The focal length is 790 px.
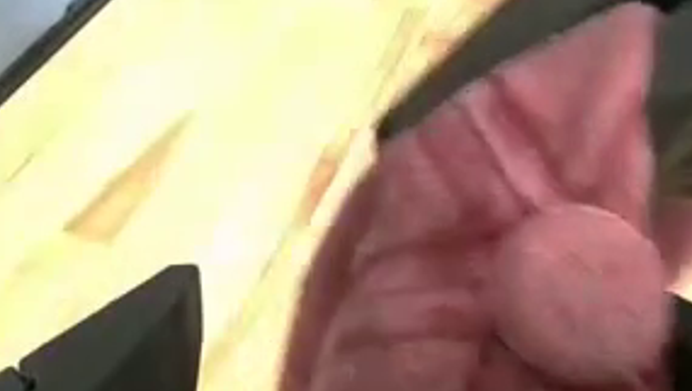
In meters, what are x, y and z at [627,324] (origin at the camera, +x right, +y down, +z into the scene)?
(0.026, 0.012, 0.074)

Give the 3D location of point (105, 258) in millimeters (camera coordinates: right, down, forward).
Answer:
(-130, 34, 423)

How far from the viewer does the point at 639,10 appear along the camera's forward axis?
0.318ft

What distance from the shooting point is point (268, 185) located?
0.46m

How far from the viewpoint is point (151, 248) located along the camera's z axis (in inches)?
16.86

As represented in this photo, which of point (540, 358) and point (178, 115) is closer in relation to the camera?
point (540, 358)

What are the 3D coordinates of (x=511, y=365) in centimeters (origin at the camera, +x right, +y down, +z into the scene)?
(1.5, 1.6, 7.5)

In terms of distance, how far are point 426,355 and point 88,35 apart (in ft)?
1.77

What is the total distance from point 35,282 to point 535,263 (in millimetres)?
387

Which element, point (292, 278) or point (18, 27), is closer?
point (292, 278)

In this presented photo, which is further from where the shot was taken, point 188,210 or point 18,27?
point 18,27

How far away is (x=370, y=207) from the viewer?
0.287 ft

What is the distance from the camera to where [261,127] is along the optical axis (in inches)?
19.36

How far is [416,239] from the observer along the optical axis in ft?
0.27

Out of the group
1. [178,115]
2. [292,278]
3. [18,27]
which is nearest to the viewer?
[292,278]

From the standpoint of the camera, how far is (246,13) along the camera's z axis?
577 mm

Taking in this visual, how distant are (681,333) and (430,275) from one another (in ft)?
0.09

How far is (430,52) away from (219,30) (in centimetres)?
15.3

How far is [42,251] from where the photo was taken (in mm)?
428

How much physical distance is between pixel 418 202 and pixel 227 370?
0.31 m

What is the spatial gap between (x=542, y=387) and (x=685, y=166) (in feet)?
0.16

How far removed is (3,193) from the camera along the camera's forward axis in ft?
1.50

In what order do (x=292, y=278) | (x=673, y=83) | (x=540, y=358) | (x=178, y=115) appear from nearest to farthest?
(x=540, y=358)
(x=673, y=83)
(x=292, y=278)
(x=178, y=115)
